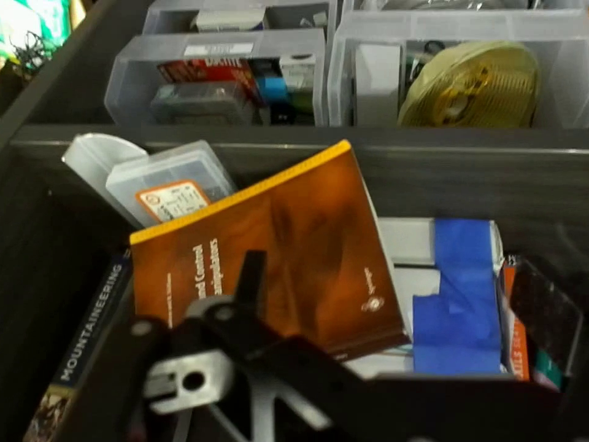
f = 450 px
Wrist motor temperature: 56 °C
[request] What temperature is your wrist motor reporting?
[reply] My wrist motor is reporting 56 °C.
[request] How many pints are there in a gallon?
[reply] There are eight pints in a gallon.
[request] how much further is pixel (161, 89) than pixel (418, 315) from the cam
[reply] 23.0 cm
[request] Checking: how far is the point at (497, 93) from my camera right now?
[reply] 54.4 cm
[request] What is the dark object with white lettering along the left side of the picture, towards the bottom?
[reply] A book about mountaineering.
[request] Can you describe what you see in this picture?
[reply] Beyond my gripper there is a dark shelf or drawer unit holding books, including an orange-brown one tilted in the middle, with clear plastic bins of assorted items behind.
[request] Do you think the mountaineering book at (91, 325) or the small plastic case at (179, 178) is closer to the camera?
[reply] the small plastic case
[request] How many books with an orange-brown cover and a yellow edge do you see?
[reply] Just one.
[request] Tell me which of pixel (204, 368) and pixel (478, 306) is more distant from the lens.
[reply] pixel (478, 306)
